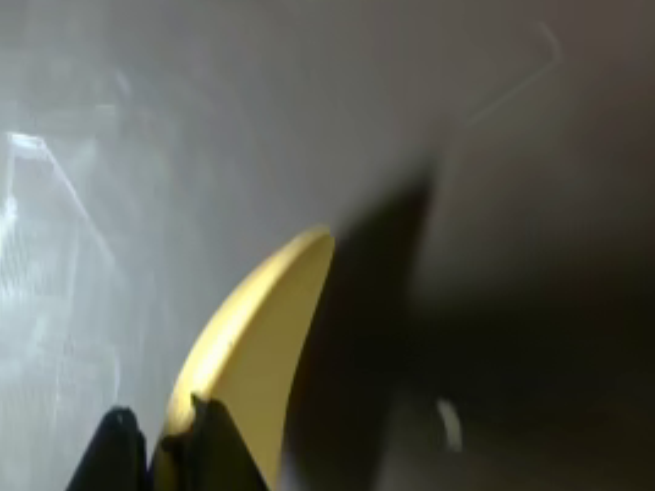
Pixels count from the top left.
**Question:** At what distance from the camera does the spot at pixel (575, 250) appear? (Unit: centimeters)
**Answer:** 10.7 centimetres, roughly.

**Question:** please estimate depth for the spot at pixel (402, 448)
(Unit: centimeters)
**Answer:** The spot at pixel (402, 448) sits about 11.6 centimetres away.

**Question:** I'm wondering how far the spot at pixel (402, 448) is from the spot at pixel (3, 428). (Unit: centimeters)
**Answer:** 6.2 centimetres

**Question:** the depth at the spot at pixel (534, 238)? (Unit: centimeters)
**Answer:** Approximately 10.8 centimetres.

